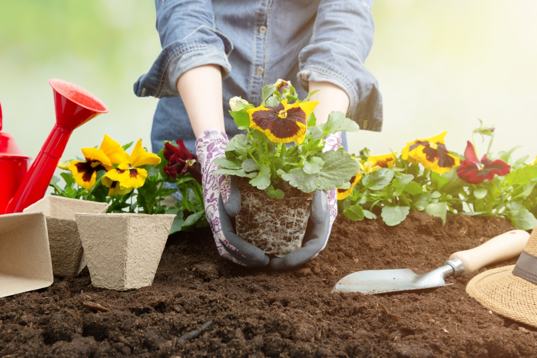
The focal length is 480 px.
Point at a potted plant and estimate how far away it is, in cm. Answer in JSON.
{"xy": [282, 165], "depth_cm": 61.1}
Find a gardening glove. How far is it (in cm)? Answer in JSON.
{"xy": [217, 201], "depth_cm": 65.4}
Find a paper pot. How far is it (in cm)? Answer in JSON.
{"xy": [123, 248], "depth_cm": 54.8}
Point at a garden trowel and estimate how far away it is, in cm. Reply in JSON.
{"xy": [438, 274], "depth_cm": 63.7}
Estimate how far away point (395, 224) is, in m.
0.832
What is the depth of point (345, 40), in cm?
85.7
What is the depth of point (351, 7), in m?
0.890
